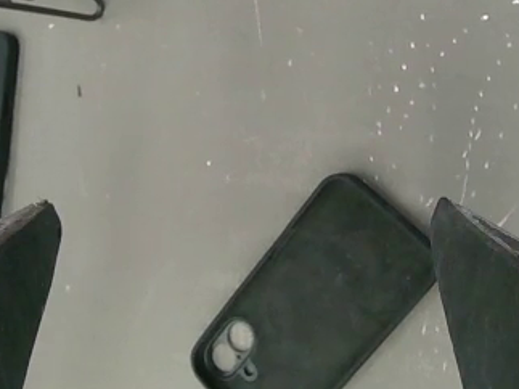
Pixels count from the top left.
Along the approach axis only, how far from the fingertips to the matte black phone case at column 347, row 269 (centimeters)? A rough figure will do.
8 cm
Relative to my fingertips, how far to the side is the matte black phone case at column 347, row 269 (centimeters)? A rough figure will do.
Right 5 cm
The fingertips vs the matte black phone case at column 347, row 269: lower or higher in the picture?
Higher
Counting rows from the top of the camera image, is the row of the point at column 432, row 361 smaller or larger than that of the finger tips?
Larger
